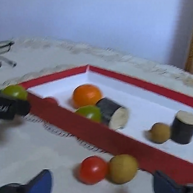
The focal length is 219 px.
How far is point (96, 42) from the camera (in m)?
1.087
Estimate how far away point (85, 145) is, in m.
0.250
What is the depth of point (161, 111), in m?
0.358
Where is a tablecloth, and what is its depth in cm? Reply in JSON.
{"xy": [23, 149], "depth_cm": 22.8}
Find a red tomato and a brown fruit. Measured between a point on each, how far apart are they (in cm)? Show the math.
Red tomato: at (93, 170), depth: about 18.8 cm
Brown fruit: at (123, 168), depth: about 19.4 cm
Gap in the image plane: about 2.7 cm
Depth gap = 19.4 - 18.8 = 0.6 cm
Distance = sqrt(gap in the image plane^2 + depth gap^2) = sqrt(2.7^2 + 0.6^2) = 2.8 cm
